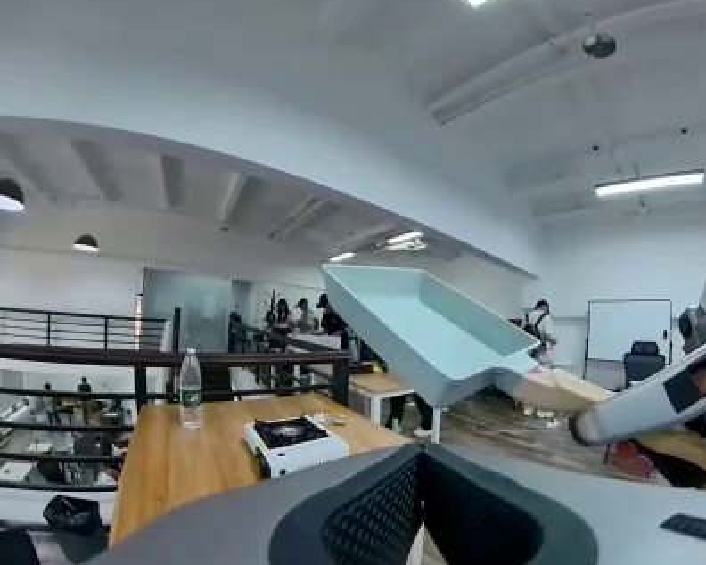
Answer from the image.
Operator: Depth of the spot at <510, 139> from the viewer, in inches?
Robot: 104.2in, roughly.
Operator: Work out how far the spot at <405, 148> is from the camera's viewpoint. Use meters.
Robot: I'd estimate 2.305m.
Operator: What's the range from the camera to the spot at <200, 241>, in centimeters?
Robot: About 615.7cm.
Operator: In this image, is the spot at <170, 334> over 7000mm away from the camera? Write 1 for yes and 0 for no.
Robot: 0
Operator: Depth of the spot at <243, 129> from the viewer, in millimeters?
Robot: I'd say 1572mm.
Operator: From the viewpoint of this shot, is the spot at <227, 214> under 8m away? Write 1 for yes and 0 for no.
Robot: 1
